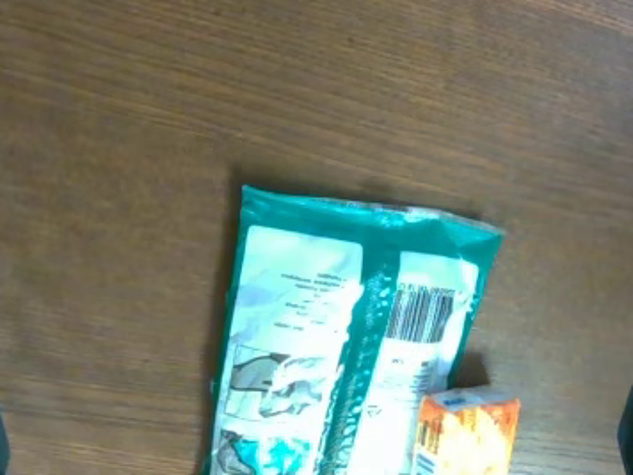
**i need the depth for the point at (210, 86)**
About 28.6 cm

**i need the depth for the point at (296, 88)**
About 29.3 cm

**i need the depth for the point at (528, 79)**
About 31.1 cm

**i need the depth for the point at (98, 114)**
About 28.1 cm

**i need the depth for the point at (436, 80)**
About 30.3 cm

